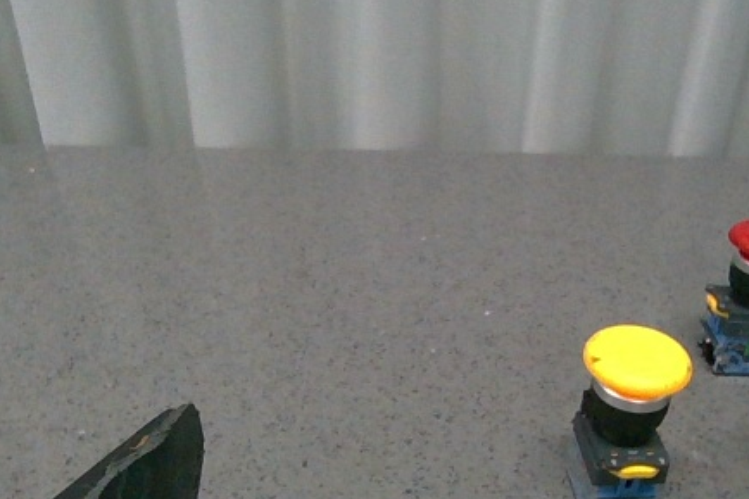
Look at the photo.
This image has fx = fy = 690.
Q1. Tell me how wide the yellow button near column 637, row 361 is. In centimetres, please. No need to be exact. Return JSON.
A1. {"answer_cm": 4}

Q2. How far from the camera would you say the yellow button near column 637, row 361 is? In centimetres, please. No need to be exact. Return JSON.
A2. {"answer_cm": 25}

